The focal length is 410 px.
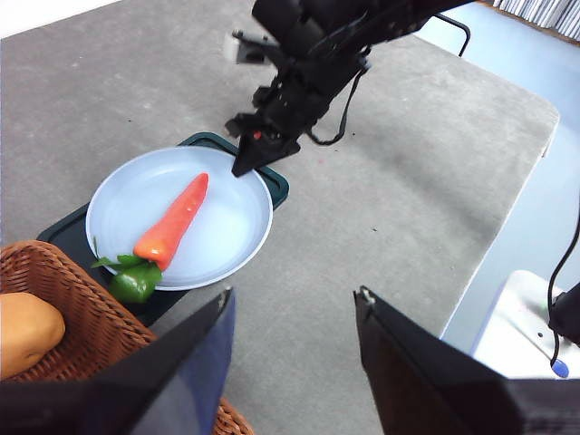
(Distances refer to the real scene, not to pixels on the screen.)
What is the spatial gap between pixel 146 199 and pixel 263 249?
0.508ft

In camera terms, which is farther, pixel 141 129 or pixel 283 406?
pixel 141 129

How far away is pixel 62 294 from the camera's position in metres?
0.372

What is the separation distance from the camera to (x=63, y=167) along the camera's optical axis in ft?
1.689

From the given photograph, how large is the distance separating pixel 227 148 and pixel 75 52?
32.1 cm

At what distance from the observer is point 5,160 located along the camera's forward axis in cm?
50.8

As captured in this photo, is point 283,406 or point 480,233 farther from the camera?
point 480,233

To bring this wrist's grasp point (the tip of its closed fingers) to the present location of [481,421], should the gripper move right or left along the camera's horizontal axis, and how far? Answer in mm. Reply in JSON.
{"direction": "right", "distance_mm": 28}

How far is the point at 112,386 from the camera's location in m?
0.062

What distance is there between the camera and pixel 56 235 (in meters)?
0.451

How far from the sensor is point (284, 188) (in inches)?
21.46

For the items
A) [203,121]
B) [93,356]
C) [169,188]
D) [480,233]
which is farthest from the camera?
[203,121]

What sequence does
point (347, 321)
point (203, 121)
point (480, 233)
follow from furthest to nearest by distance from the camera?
1. point (203, 121)
2. point (480, 233)
3. point (347, 321)

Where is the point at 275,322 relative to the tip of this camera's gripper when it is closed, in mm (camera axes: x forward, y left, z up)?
(299, 23, -82)

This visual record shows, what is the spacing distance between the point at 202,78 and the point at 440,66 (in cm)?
47.0

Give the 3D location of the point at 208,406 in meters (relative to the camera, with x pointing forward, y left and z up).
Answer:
(0.102, 0.022, -0.046)

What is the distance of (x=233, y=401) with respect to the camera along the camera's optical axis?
0.378 metres

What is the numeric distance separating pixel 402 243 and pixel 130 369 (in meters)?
0.472

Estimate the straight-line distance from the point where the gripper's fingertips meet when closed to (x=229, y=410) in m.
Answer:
0.221

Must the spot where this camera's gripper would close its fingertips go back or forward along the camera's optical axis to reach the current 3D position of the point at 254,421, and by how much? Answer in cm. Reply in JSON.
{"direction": "forward", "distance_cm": 23.6}

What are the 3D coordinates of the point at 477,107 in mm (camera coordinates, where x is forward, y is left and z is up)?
(752, -328, 201)

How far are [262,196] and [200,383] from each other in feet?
1.391

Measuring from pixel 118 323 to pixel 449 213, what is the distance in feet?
1.430

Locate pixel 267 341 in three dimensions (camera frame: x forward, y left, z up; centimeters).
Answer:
(41.7, 2.9, -12.5)

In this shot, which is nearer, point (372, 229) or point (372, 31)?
point (372, 31)

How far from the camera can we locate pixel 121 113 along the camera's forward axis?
592 millimetres

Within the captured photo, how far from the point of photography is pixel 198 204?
49.4cm
